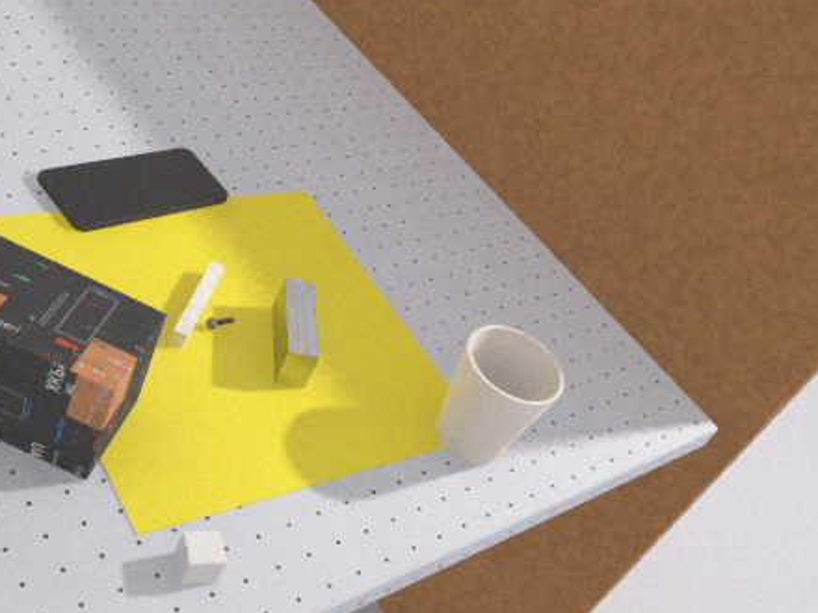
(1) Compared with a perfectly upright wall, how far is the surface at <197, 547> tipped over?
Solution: 89 degrees
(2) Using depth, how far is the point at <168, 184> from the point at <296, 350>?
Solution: 24 cm
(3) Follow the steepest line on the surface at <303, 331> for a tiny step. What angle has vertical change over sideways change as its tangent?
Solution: 0 degrees
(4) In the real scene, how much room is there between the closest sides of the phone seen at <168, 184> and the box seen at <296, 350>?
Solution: 13 cm
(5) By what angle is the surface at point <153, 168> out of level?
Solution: 0 degrees
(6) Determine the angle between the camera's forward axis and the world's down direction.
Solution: 53 degrees
